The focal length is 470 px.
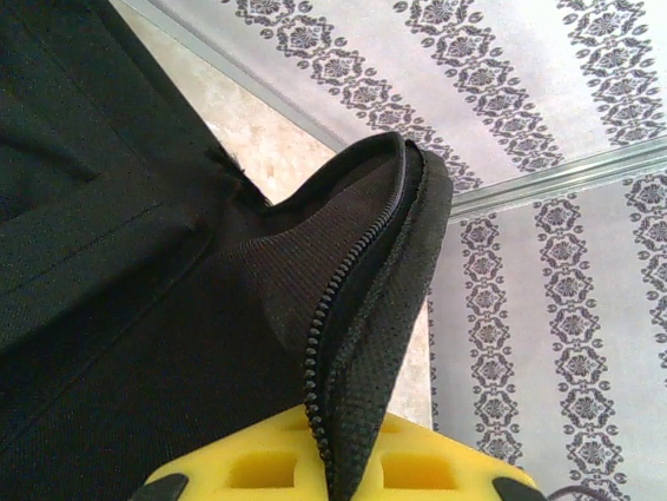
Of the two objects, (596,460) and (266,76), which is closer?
(266,76)

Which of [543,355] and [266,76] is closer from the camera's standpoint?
[266,76]

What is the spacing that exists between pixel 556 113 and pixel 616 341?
33.2 cm

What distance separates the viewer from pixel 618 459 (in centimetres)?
60.9

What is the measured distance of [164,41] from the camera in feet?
1.467

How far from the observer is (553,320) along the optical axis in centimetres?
71.2

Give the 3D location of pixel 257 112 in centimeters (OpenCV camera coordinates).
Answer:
(-8.7, -15.8, 53.3)

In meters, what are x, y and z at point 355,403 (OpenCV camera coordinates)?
(0.003, 0.023, 0.070)

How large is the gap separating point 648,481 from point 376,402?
70.4 centimetres

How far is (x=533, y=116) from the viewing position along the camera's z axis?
0.632 m

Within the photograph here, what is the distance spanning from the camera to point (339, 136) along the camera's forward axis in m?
0.666

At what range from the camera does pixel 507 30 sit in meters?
0.497

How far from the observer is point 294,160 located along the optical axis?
0.568 metres

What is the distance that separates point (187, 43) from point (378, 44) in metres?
0.205

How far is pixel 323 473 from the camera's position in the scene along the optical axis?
0.211ft

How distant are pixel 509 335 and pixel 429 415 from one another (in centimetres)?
18.6

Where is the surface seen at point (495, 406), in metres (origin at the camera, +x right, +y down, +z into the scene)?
(0.258, 0.247, 0.729)

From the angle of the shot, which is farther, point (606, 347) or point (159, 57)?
point (606, 347)

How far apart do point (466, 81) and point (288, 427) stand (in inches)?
22.74

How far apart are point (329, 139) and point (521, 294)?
40.1cm

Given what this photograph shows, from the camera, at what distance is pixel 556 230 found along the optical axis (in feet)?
2.455

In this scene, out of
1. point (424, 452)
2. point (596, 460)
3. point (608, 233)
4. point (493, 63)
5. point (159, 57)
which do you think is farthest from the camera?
point (608, 233)

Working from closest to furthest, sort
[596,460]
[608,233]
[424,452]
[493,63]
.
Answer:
[424,452] < [493,63] < [596,460] < [608,233]
